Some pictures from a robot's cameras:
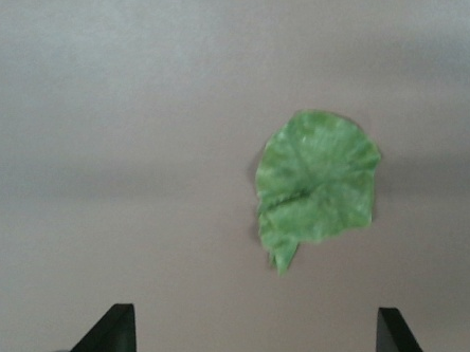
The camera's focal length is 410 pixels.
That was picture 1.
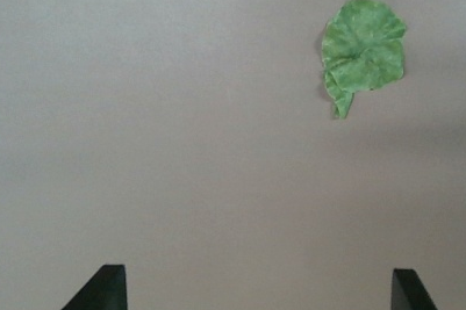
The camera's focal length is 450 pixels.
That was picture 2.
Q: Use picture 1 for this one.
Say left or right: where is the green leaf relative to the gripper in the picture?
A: right
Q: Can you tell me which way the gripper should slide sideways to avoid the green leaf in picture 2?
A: left
